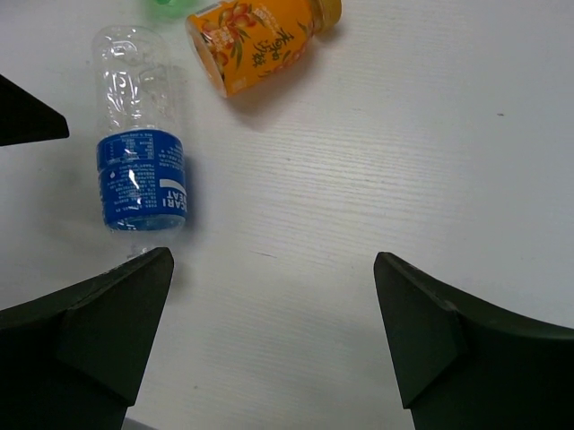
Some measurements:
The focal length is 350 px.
### Report the depth value at the surface at (148,328). Answer in millimetres.
~126 millimetres

### How far does the camera sit from the surface at (393,95) in millimetres?
~286 millimetres

### what is distance of the surface at (117,137) to the camera
Answer in millimetres.
~261 millimetres

### Which one's further back, the surface at (69,65) or the surface at (523,65)?
the surface at (69,65)

### From the viewpoint of this shot, is the surface at (293,116) under 400 millimetres away?
yes

